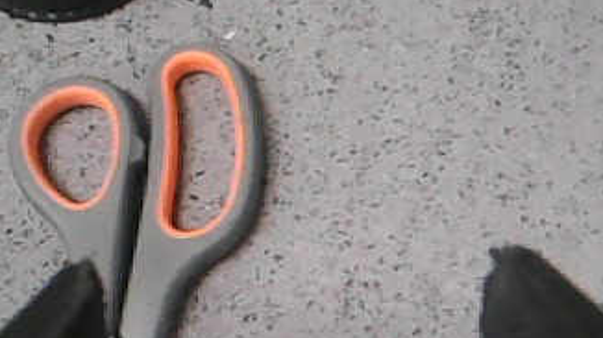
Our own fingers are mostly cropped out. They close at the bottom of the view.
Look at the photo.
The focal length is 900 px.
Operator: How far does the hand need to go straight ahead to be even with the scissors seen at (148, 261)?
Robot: 0.123 m
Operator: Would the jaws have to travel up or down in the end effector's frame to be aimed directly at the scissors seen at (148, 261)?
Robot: down
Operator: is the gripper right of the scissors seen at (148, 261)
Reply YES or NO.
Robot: YES
